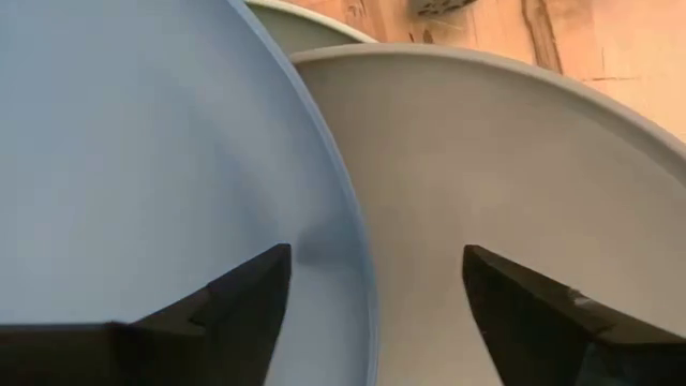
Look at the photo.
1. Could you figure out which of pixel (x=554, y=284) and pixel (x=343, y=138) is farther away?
pixel (x=343, y=138)
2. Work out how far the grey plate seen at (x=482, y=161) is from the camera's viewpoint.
12.3 centimeters
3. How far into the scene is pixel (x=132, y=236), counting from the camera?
13.1 centimeters
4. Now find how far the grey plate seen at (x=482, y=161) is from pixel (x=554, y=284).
5.6 centimeters
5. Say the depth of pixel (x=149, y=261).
13.1 centimeters
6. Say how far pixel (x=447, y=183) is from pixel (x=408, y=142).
2.1 centimeters
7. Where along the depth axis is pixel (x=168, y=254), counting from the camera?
13.0 centimeters
